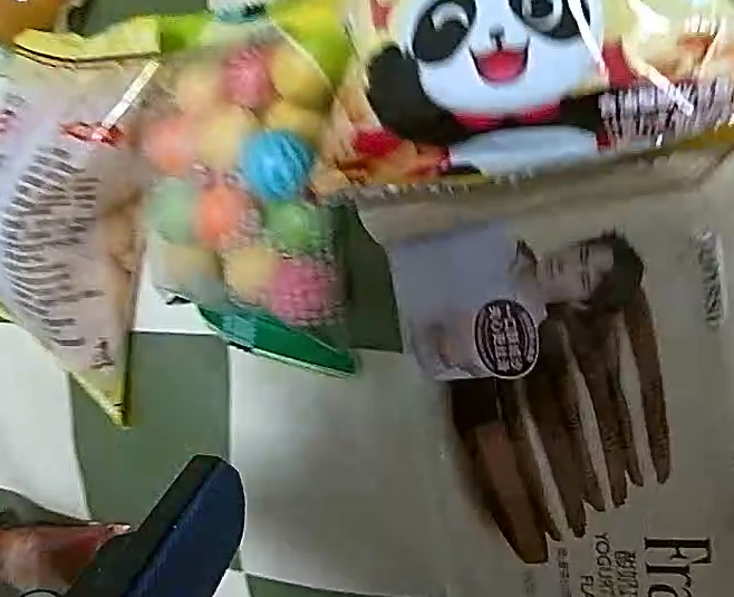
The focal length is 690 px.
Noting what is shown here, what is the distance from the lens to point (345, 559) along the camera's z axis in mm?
170

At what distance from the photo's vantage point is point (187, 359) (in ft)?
0.619

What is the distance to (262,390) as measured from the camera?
178 mm

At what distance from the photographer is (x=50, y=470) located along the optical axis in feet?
0.724

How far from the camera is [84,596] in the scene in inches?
3.29
